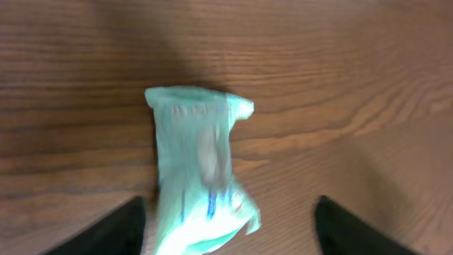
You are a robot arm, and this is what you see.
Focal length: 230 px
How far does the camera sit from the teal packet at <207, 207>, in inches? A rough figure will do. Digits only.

6

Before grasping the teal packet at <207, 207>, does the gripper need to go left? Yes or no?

Yes

